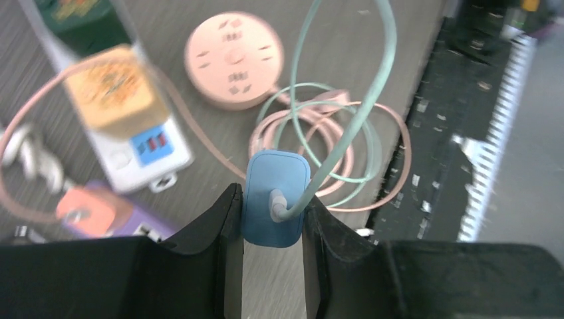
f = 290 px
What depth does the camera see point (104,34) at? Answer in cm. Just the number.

25.4

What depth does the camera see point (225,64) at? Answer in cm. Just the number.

30.3

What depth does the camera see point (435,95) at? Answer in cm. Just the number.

36.3

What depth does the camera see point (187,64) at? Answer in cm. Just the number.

32.6

